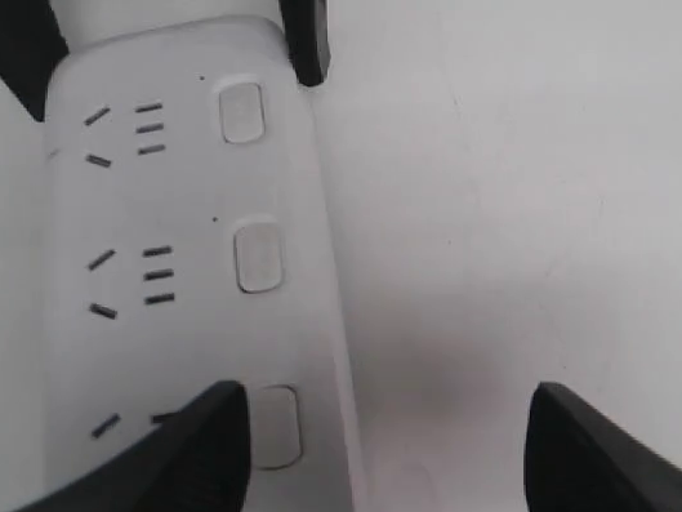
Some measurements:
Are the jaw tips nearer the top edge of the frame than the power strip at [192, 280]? No.
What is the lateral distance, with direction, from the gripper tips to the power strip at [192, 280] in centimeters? 4.7 cm left.
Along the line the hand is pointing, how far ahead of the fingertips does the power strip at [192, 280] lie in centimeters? About 4.8 cm.
